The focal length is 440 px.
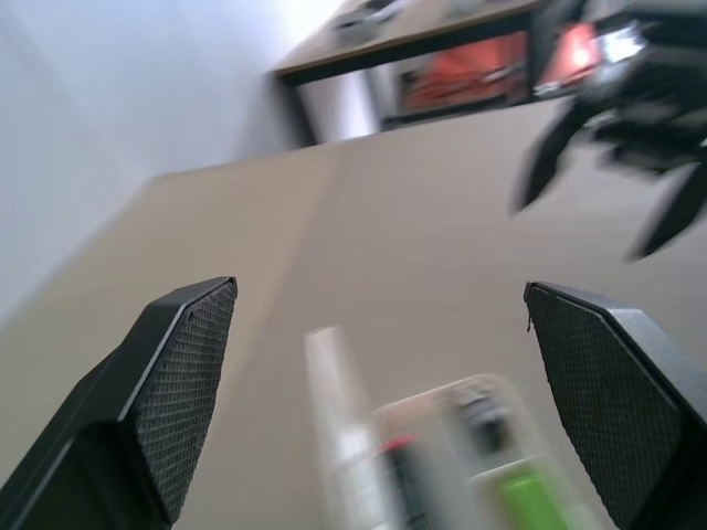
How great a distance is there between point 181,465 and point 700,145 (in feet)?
0.893

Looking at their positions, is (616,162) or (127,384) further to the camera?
(616,162)

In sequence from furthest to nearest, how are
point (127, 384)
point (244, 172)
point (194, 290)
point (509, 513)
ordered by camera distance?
point (244, 172) > point (509, 513) > point (194, 290) > point (127, 384)

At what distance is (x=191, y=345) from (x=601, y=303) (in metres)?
0.075

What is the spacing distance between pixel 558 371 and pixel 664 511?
0.102 feet

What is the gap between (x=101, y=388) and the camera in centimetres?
6.1

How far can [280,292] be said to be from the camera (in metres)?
0.428

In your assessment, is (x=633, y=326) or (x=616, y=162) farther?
(x=616, y=162)

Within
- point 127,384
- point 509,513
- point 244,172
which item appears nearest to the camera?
point 127,384

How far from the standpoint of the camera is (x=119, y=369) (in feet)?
0.207

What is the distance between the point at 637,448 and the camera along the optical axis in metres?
0.066

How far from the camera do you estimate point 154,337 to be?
6.8 centimetres

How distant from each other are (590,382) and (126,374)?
0.077 metres

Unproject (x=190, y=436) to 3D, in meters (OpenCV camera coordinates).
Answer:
(-0.029, 0.030, 0.075)

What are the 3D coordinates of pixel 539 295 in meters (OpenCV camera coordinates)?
(0.042, 0.007, 0.099)

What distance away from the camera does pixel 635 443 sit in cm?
6.6

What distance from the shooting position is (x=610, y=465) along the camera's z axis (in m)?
0.072

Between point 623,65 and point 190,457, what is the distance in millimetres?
276

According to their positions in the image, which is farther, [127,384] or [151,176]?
[151,176]

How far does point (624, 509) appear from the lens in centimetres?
6.9

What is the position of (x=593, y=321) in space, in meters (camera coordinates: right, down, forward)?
(0.043, 0.010, 0.077)

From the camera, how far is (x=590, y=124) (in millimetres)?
258

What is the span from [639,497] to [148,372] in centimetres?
7.7
